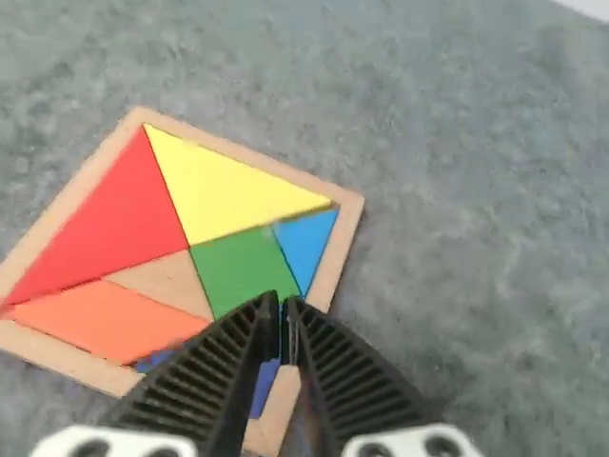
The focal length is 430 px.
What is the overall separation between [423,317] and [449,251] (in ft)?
0.120

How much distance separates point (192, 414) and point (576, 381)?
0.176 m

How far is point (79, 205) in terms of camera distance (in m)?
0.186

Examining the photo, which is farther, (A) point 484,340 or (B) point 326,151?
(B) point 326,151

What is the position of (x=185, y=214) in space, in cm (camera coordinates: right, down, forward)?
(-5.0, -0.4, 19.1)

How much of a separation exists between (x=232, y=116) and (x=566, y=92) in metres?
0.212

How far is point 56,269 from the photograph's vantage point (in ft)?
0.567

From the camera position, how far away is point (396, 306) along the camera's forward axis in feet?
0.623

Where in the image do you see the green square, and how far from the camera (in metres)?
[244,268], 0.185 metres

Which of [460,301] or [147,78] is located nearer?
[460,301]

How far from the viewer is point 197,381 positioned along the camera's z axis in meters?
0.092

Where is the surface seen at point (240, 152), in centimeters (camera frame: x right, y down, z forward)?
(-2.9, -3.4, 21.0)

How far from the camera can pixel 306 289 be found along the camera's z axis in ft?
0.608

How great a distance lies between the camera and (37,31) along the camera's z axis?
0.237 m

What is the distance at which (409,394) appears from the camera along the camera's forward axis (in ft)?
0.284

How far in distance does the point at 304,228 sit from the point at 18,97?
15.7 cm

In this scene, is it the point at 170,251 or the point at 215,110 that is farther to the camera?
the point at 215,110

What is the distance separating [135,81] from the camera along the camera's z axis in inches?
8.99
